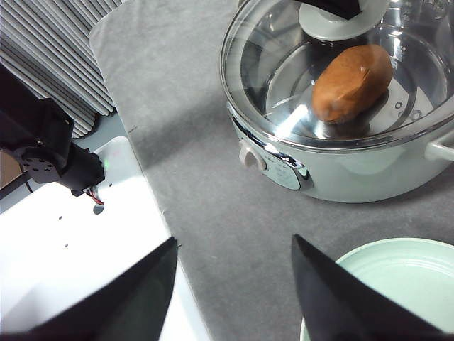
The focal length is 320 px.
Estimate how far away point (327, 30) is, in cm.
34.4
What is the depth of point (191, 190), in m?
0.438
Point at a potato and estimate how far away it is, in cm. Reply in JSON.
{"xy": [352, 82], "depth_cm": 30.5}
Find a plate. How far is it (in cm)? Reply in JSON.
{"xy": [396, 283], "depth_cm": 31.0}
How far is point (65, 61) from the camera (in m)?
1.389
